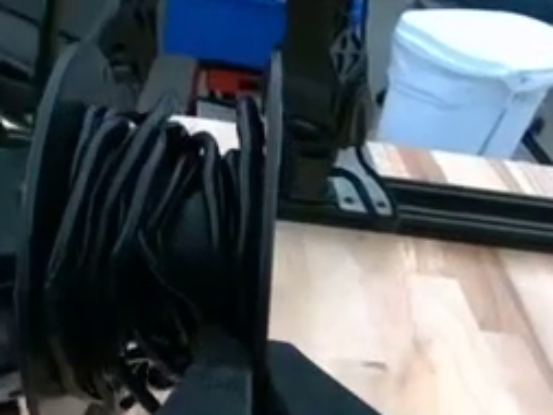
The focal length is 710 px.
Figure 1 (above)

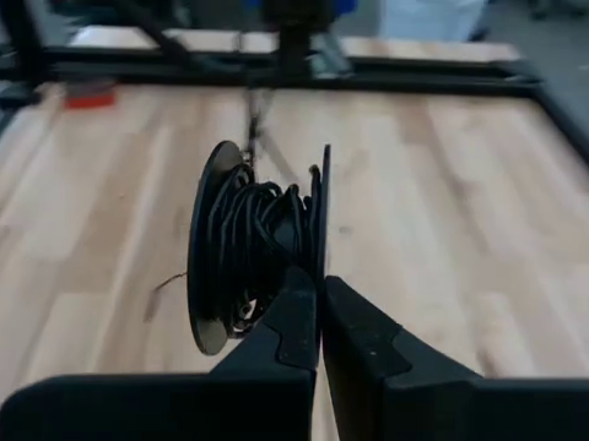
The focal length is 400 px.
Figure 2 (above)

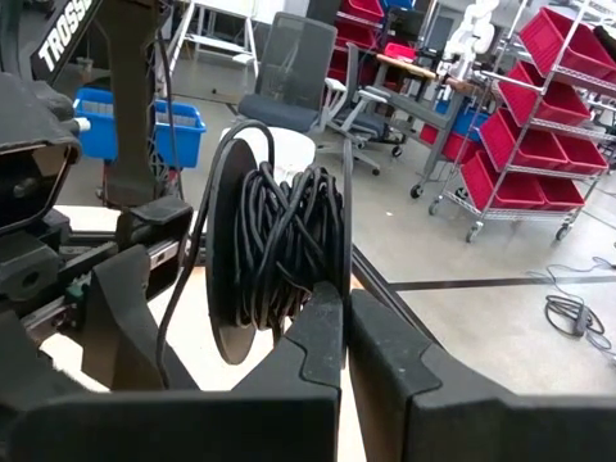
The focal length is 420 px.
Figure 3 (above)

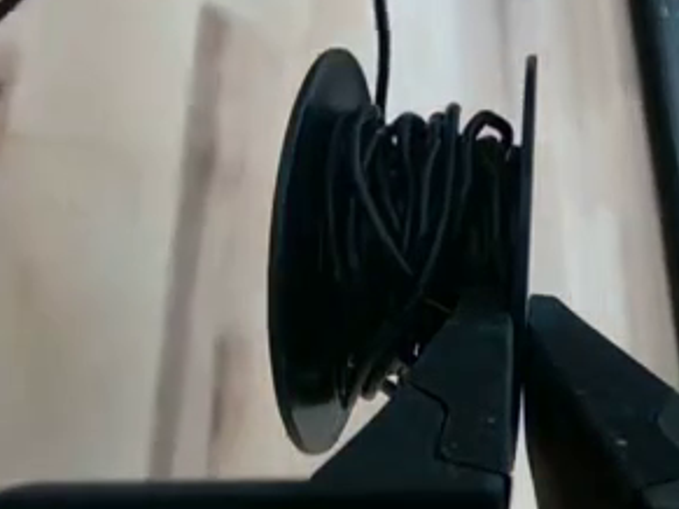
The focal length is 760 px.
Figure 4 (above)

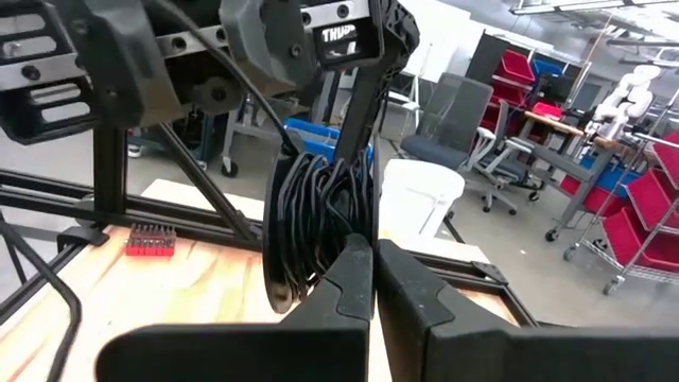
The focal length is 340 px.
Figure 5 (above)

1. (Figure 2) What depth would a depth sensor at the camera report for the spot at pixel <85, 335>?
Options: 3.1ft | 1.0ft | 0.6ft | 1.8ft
1.0ft
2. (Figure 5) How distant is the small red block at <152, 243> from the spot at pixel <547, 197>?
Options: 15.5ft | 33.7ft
15.5ft
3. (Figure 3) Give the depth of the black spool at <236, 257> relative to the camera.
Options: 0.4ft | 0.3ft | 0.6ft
0.4ft
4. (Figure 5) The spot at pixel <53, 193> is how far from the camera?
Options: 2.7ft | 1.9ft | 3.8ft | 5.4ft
1.9ft
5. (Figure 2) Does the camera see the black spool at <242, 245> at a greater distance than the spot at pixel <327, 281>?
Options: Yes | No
Yes
